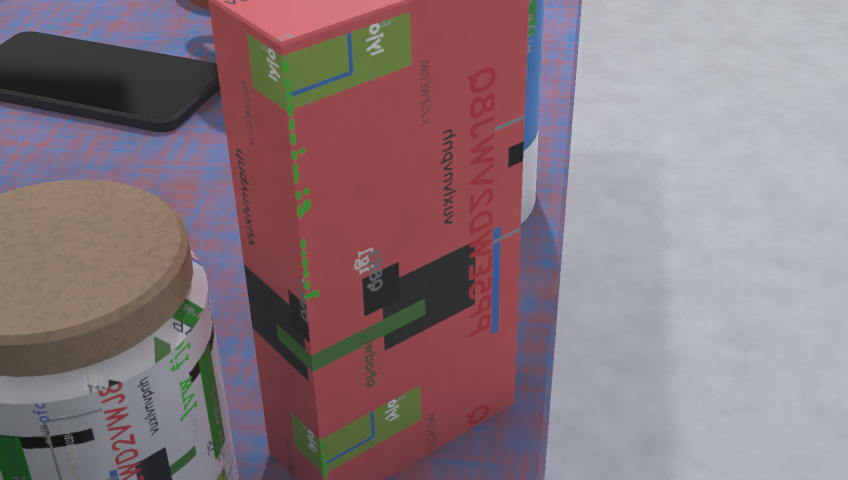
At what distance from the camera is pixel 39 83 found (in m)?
0.66

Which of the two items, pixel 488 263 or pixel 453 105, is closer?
pixel 453 105

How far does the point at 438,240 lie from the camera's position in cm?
38.0

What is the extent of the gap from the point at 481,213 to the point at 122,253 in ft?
0.38

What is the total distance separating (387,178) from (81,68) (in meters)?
0.38

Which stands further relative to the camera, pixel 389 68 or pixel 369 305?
pixel 369 305

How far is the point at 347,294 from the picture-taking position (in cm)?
36.5

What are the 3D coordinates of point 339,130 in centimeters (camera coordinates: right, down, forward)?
(-2.4, -3.1, 33.1)

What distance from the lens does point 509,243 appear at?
1.327ft

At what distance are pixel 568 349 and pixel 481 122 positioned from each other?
140.9cm

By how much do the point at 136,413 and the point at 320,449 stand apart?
0.08m

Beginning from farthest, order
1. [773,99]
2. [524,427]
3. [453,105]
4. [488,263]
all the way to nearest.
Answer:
[773,99] → [524,427] → [488,263] → [453,105]

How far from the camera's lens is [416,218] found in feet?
1.21

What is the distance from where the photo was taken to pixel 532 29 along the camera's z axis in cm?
49.7

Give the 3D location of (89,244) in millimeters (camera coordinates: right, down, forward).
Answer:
(-99, 1, 346)

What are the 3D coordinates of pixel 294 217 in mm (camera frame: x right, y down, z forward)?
(-37, -6, 338)

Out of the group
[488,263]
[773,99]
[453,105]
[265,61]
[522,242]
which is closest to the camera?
[265,61]

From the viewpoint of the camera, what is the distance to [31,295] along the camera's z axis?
32.6 cm

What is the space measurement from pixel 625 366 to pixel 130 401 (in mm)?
1441

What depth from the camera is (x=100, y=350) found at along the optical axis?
0.32 meters

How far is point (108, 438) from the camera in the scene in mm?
334
